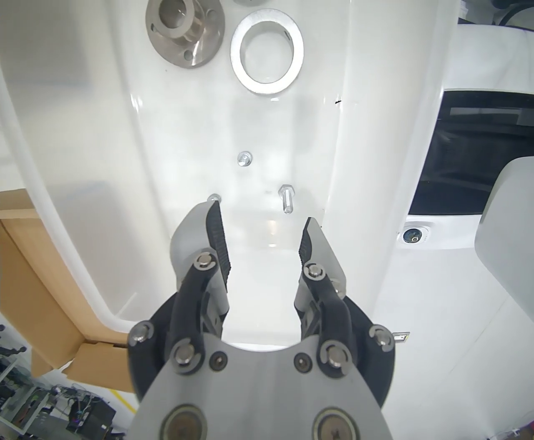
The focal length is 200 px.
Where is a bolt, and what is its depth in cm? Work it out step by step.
Pixel: (286, 197)
Opposite edges: (284, 184), (292, 212)
Size in the image = √((292 - 284)² + (212 - 184)²) = 29 px
Actual size ≈ 2.7 cm
Depth = focal length × actual size / size in the image = 200 × 2.7 / 29 = 18.6 cm
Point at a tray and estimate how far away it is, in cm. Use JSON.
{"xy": [271, 124], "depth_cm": 16.4}
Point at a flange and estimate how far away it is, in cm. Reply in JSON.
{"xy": [184, 31], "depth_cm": 12.1}
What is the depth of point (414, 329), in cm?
132.9
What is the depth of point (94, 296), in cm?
13.5
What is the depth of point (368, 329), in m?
0.072
